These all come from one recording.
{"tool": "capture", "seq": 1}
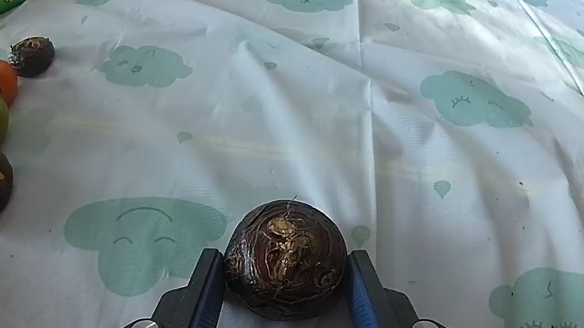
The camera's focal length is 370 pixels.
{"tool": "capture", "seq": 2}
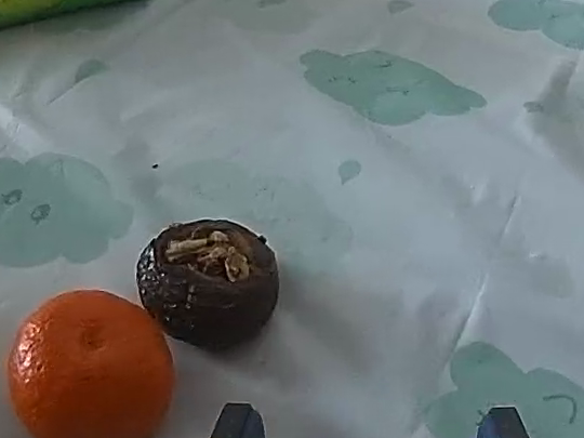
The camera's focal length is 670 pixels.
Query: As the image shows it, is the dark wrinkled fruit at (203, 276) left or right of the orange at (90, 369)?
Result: right
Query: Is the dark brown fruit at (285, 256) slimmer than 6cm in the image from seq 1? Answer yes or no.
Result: yes
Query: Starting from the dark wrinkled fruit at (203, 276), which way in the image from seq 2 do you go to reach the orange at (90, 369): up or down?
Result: down
